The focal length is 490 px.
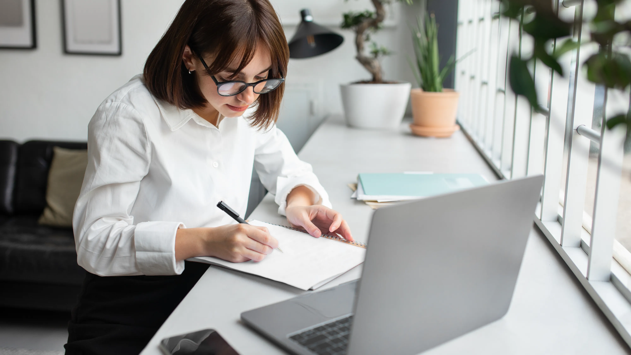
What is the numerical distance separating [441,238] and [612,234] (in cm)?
47

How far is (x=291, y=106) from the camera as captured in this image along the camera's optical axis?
3.04 m

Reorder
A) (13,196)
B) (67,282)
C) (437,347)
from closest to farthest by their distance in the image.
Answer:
(437,347) < (67,282) < (13,196)

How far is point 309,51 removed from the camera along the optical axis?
8.37 ft

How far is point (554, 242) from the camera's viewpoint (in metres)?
1.02

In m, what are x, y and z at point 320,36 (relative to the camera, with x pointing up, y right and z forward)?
(0.75, 0.03, 2.63)

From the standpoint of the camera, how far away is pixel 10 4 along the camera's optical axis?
2871mm

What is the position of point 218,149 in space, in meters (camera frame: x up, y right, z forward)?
(0.07, -0.23, 1.17)

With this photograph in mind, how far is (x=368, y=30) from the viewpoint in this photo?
2797mm

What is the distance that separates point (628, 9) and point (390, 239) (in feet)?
2.04

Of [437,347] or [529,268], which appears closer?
[437,347]

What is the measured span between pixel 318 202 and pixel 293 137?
185cm

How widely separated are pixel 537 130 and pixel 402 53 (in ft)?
5.35

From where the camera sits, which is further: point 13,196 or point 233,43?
point 13,196

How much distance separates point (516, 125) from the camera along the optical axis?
1.56 m

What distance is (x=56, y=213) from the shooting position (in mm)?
2473

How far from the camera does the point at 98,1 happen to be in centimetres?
285

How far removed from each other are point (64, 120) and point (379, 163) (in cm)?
223

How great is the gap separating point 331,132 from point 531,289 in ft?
5.38

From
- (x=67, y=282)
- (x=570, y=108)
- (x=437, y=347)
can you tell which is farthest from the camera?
(x=67, y=282)

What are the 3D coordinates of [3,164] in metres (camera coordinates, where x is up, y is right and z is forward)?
(0.07, -1.73, 2.74)

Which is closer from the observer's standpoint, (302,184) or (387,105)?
(302,184)

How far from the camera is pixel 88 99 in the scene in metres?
3.02
